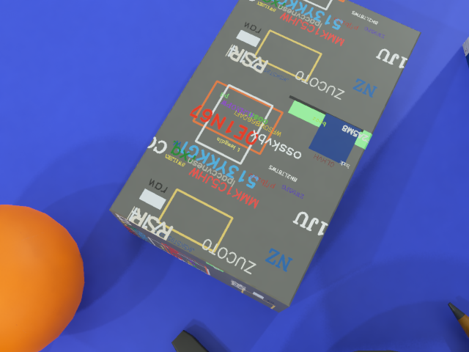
Compare the depth of pixel (250, 118) and pixel (165, 109); which is closer to the camera?
pixel (250, 118)
Quick one: depth of the box @ (266, 141)? I need it in inches. Digits only.
10.9
How far would I have to move to get from the box @ (266, 141) to pixel (396, 24) in a straight line? I need it in inches. Digits only.
4.1
Find the depth of pixel (218, 130). I need it in inches. Digits only.
11.0
So how far is pixel (165, 109) from pixel (141, 163)? I need it in inches. Digits only.
3.3
What distance separates pixel (282, 296) from the camera? I need it in inches. Digits only.
9.9
